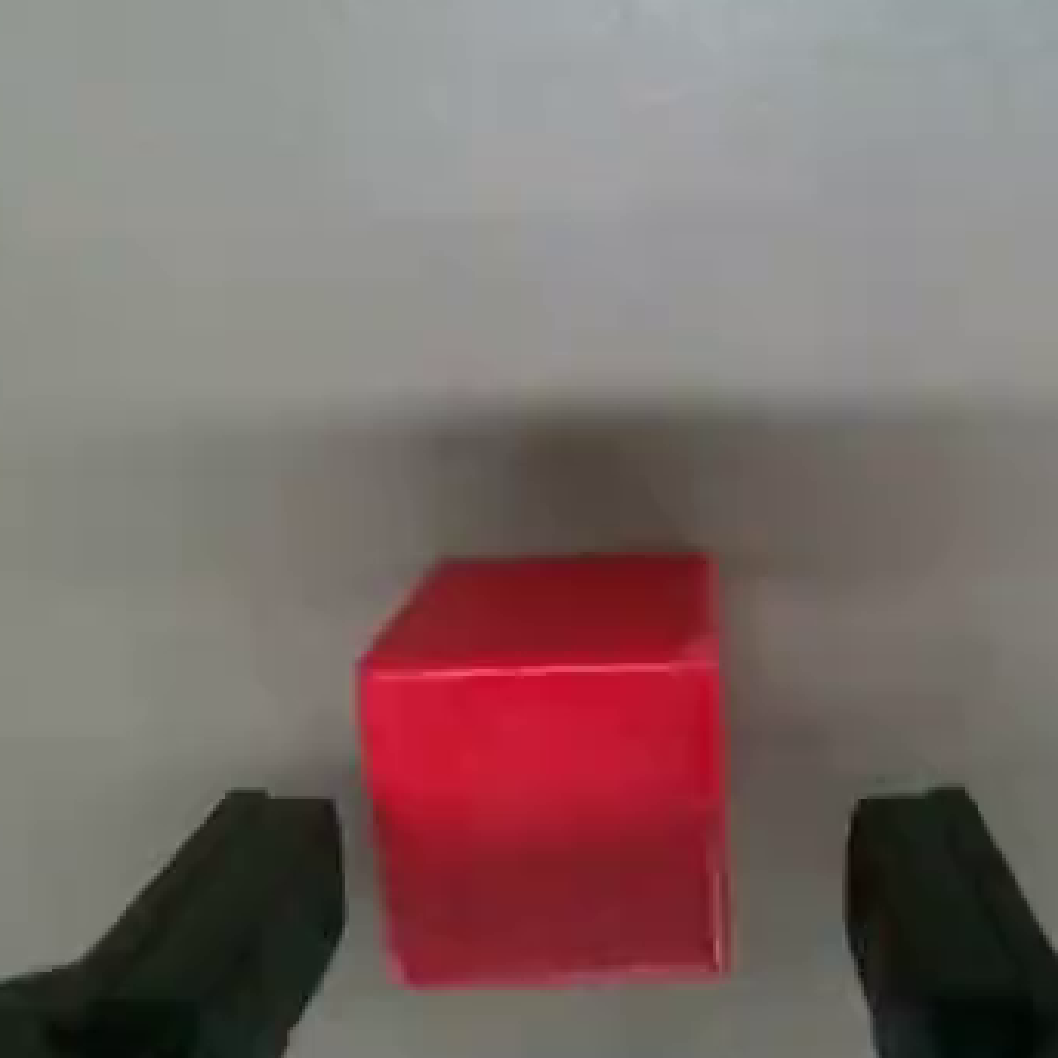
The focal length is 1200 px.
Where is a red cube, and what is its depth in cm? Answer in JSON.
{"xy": [541, 735], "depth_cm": 14.3}
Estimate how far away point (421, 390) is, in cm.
19.6
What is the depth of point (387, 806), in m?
0.14
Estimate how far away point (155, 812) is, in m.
0.21
